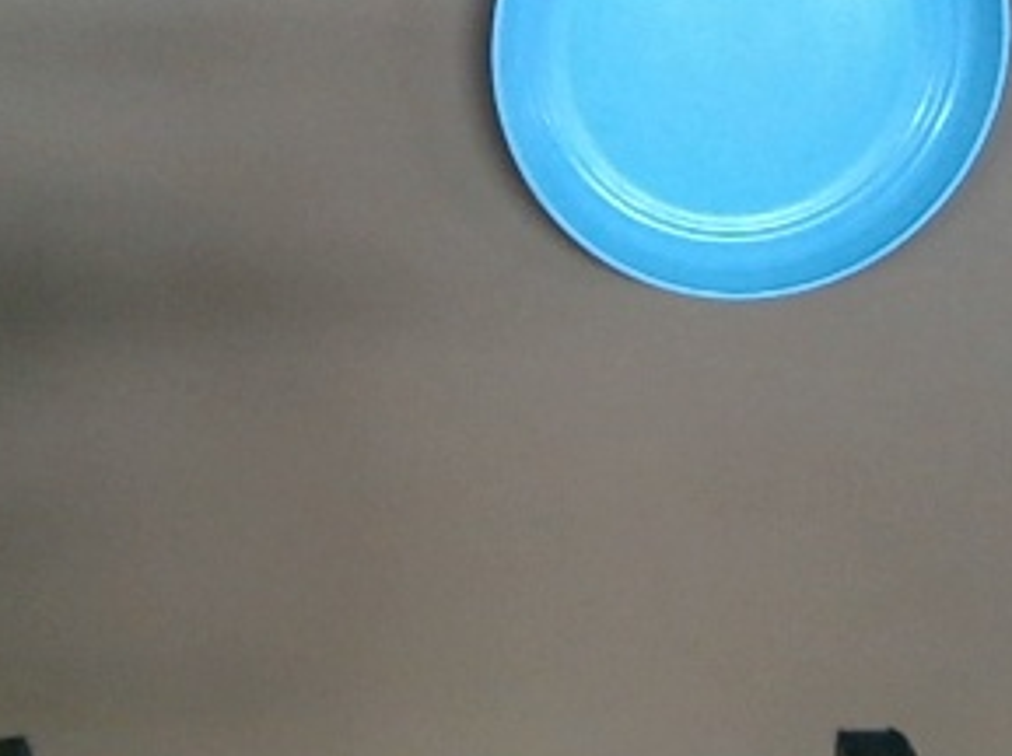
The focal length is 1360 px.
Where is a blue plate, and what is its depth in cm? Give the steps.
Pixel: (751, 29)
Edges: (495, 38), (1006, 38)
Apparent size = 1006 - 495 = 511 px
True size ≈ 19.5 cm
Depth = focal length · true size / apparent size = 1360 · 19.5 / 511 = 51.9 cm
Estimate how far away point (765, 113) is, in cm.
54.2
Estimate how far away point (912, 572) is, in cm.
61.1
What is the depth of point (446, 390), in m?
0.578
